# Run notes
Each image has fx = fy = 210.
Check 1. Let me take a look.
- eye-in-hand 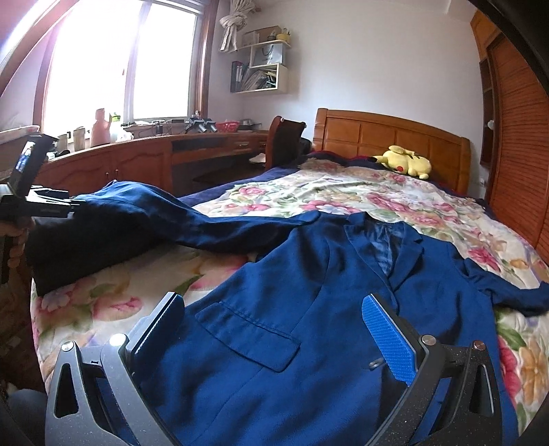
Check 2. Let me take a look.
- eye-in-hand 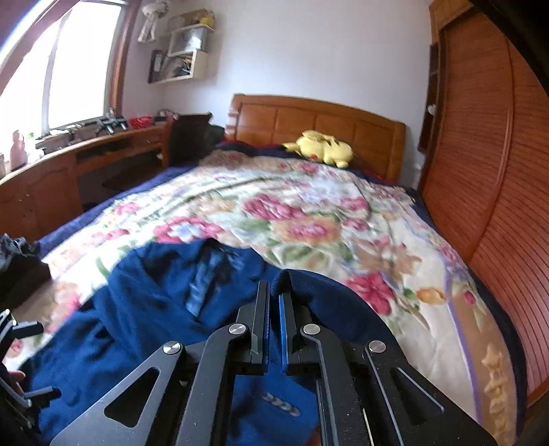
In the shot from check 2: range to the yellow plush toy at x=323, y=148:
130.3 cm
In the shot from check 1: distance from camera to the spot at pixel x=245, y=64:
149.1 cm
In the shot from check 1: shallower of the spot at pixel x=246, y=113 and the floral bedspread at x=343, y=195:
the floral bedspread at x=343, y=195
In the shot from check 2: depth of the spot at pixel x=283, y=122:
143.0 cm
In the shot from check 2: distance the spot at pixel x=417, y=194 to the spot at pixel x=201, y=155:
139.9 cm
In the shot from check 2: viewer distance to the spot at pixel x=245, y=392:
23.9 cm
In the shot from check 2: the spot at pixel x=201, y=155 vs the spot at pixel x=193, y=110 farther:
the spot at pixel x=193, y=110
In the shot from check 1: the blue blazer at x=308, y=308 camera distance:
23.0 cm
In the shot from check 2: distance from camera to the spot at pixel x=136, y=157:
116.8 cm
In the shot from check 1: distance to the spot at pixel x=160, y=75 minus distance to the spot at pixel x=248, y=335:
88.1 cm
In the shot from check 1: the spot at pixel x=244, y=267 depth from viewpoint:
29.5 cm
